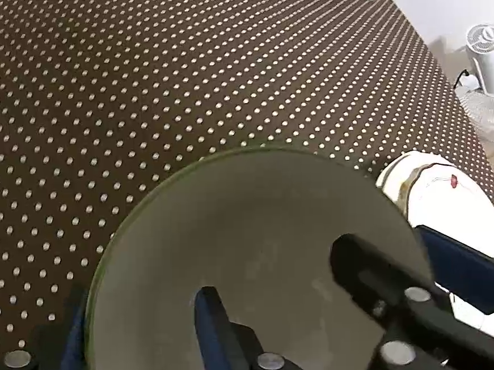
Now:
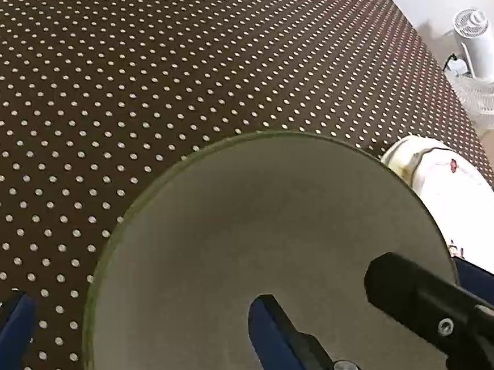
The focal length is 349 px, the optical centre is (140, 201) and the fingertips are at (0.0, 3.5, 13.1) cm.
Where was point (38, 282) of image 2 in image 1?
[48, 278]
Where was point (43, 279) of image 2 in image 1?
[53, 275]
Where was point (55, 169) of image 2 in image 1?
[69, 174]
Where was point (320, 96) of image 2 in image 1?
[326, 111]
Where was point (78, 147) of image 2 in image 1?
[91, 154]
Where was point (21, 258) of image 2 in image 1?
[34, 254]
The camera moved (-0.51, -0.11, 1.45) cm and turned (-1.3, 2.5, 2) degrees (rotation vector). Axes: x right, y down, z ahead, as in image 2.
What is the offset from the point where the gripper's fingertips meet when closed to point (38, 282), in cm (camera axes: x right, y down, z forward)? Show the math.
Same point in image 1: (48, 278)
Lens distortion: small
With the camera's turn undone = (48, 278) rotated by (1.3, -2.5, -2) degrees = (35, 274)
Shift in y = 274 - 282 = -8 px, too small to triangulate
Depth by eye: about 17.8 cm
Right of the camera: about -5.4 cm
Down from the camera: about 4.3 cm
From the fingertips = (right, down, depth) - fingertips = (-5.4, 4.3, 17.8) - (0.0, 3.5, 13.1) = (-5.4, 0.8, 4.7) cm
Is that point where the fingertips would close? no
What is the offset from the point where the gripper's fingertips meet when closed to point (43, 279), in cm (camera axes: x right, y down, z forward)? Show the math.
Same point in image 1: (53, 275)
Lens distortion: small
With the camera's turn undone = (53, 275) rotated by (1.3, -2.5, -2) degrees = (40, 271)
Shift in y = 271 - 279 = -8 px, too small to triangulate
Depth by eye: about 17.9 cm
Right of the camera: about -5.2 cm
Down from the camera: about 4.2 cm
From the fingertips = (right, down, depth) - fingertips = (-5.2, 4.2, 17.9) - (0.0, 3.5, 13.1) = (-5.2, 0.7, 4.8) cm
Is that point where the fingertips would close? no
